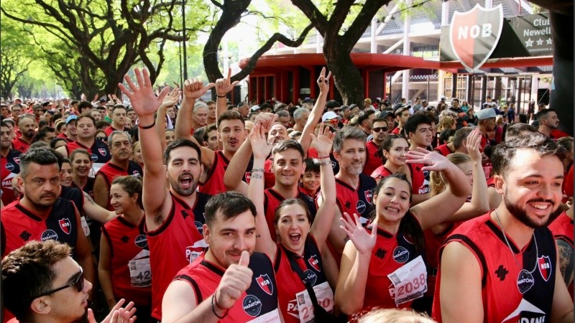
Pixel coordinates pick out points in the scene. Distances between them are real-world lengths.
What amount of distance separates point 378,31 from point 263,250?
46.3 metres

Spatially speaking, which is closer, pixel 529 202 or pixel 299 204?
pixel 529 202

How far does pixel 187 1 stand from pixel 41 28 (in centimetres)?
1134

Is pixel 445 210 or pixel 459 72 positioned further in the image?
pixel 459 72

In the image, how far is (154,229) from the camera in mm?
3465

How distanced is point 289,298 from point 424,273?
98cm

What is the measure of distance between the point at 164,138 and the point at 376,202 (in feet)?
8.05

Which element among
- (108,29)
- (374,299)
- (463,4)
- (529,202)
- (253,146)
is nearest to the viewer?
(529,202)

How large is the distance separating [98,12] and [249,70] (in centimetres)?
1284

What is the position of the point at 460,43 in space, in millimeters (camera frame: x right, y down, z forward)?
(4882, -3339, 14023)

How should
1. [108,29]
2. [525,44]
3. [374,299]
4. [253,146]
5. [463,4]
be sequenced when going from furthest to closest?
1. [463,4]
2. [108,29]
3. [525,44]
4. [253,146]
5. [374,299]

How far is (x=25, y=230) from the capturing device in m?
3.90

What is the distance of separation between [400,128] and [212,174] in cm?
534

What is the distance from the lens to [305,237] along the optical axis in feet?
11.2

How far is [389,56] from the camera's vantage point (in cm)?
2492

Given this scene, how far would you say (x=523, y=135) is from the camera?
2.63 meters

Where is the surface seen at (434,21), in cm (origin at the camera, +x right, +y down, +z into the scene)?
(1243, -1182, 4200)

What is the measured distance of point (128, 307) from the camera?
8.14 ft

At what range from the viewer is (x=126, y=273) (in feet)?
13.8

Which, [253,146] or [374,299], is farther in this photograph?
[253,146]

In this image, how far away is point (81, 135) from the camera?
7.16 metres

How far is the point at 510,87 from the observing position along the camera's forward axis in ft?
102

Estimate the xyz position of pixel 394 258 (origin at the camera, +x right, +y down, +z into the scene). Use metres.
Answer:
(0.73, 0.66, 3.38)
